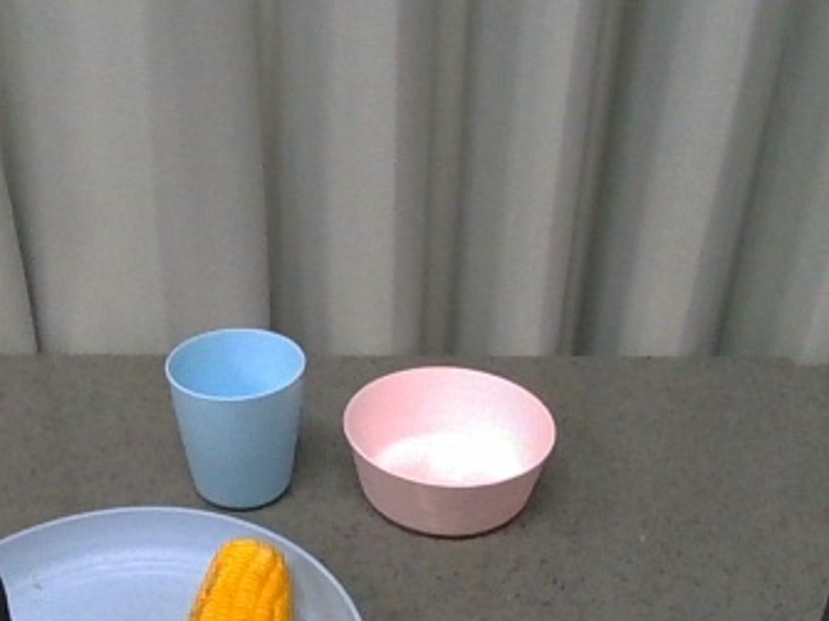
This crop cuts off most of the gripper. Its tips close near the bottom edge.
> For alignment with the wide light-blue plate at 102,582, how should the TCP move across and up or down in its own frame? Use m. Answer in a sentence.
In the gripper frame, pointing the fingers straight at the wide light-blue plate at 102,582 calls for a shift of 0.118 m left and 0.272 m down.
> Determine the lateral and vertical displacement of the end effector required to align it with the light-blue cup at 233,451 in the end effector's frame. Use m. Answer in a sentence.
To center the light-blue cup at 233,451 on the tool axis, the gripper moves 0.054 m left and 0.234 m down.
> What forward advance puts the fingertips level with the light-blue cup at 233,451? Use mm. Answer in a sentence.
The light-blue cup at 233,451 lies ahead of the gripper tips, along the gripper axis, by 370 mm.
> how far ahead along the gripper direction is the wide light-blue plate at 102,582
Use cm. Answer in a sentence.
Ignoring sideways offset, the wide light-blue plate at 102,582 is ahead of the fingertips along the approach axis by 30.7 cm.
